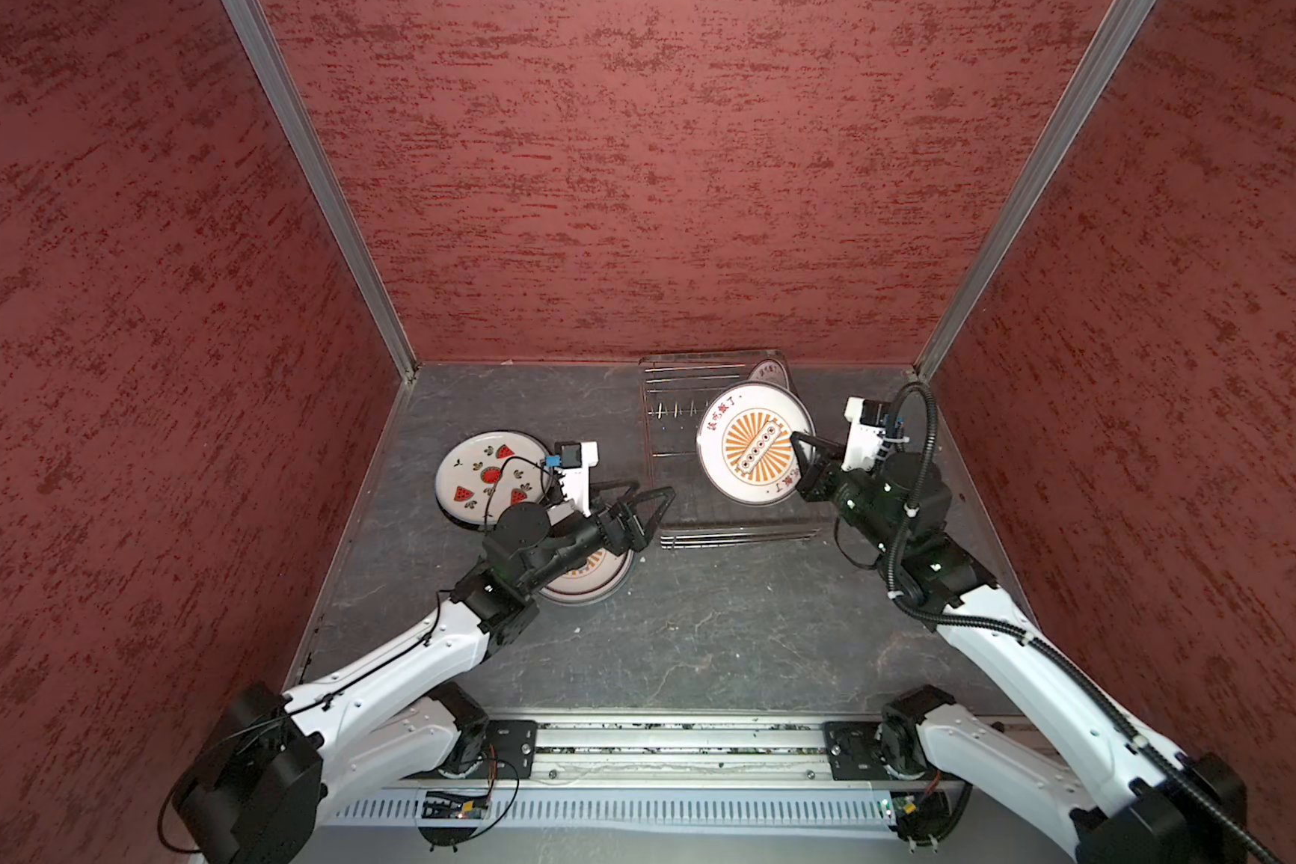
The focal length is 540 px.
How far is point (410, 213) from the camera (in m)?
0.992
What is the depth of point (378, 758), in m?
0.535
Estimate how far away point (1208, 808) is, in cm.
37.9
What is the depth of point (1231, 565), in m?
0.619
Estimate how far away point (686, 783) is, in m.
0.734
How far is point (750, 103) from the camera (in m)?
0.841
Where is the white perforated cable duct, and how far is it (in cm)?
(511, 812), 70.7 cm
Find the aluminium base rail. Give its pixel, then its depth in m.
(569, 752), 0.763 m
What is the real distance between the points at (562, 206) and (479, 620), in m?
0.718
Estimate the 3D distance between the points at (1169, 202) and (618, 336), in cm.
90.8
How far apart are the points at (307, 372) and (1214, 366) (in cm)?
127.2
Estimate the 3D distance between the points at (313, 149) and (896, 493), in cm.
100.9
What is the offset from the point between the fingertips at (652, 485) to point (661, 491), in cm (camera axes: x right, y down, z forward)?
1.0, 0.1, -5.3
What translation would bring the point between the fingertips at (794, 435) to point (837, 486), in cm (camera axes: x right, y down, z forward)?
2.7, 5.9, -9.5
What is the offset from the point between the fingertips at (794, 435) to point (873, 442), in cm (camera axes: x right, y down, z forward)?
6.5, 0.4, -10.7
